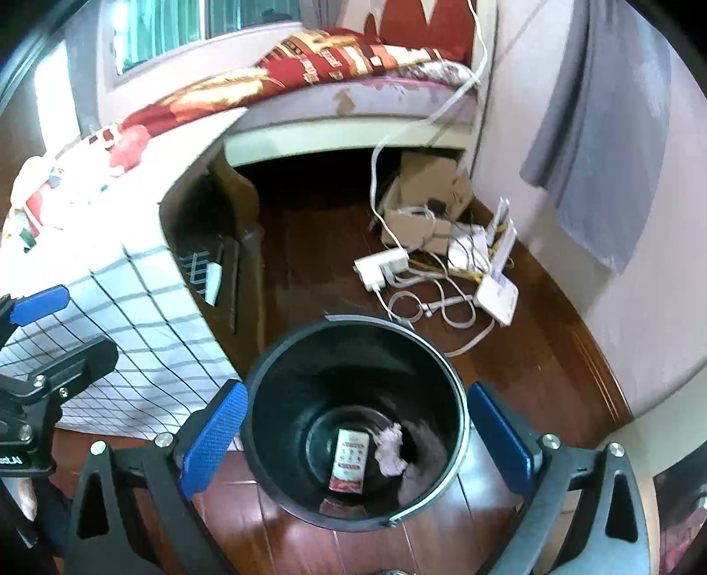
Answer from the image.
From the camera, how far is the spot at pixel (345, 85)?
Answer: 52.9 centimeters
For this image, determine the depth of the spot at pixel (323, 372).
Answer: 38.2 centimeters
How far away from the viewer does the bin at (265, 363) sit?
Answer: 28.7 centimeters
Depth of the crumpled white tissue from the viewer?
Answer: 40.9 centimeters
